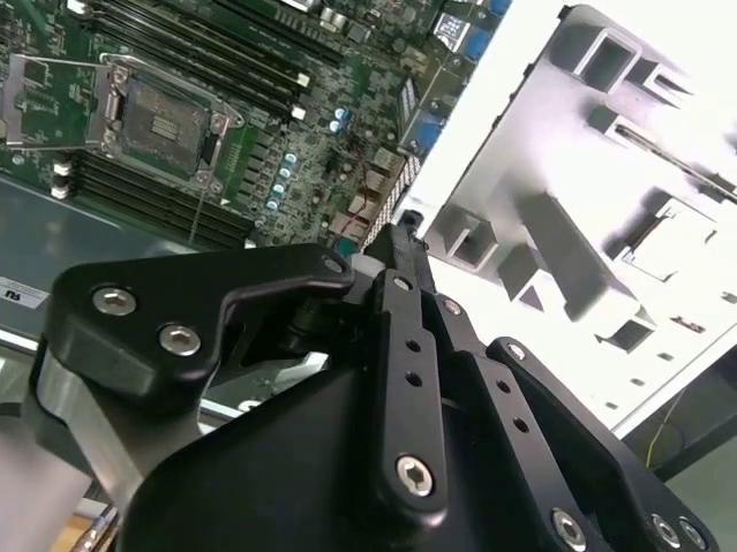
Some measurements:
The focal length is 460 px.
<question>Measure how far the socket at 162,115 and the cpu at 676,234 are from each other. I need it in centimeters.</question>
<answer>40.3 cm</answer>
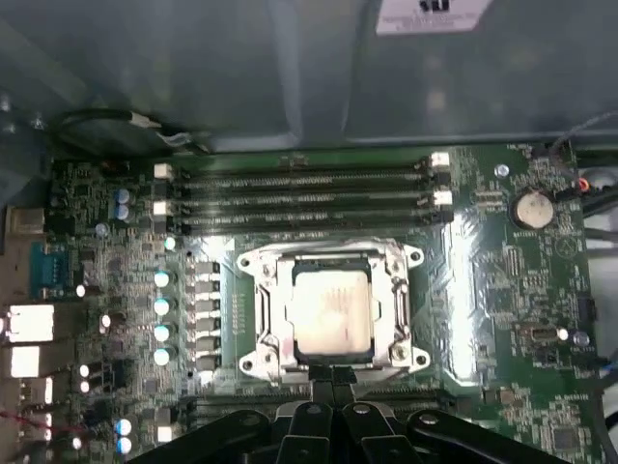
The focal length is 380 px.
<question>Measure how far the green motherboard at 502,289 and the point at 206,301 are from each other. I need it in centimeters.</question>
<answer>16.5 cm</answer>
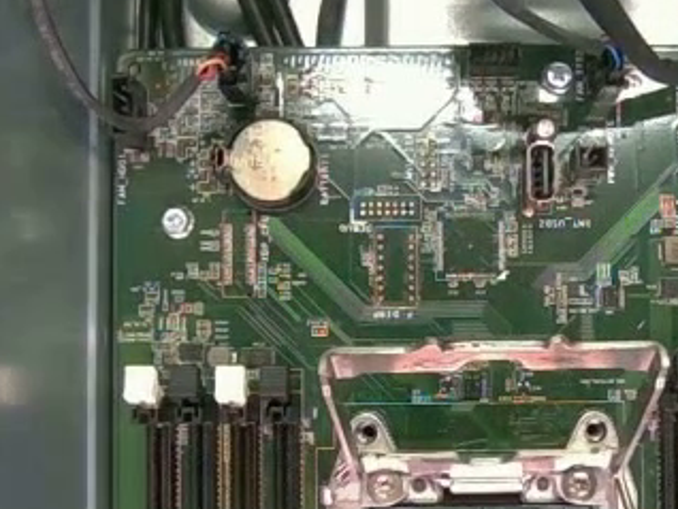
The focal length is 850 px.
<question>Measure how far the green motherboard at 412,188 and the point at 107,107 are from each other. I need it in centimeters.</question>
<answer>7.3 cm</answer>
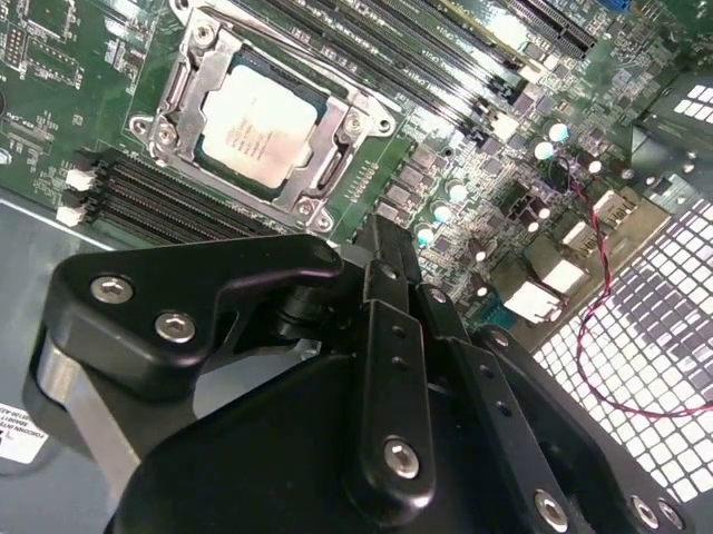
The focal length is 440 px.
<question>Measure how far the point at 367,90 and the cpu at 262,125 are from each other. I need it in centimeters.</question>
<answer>4.8 cm</answer>
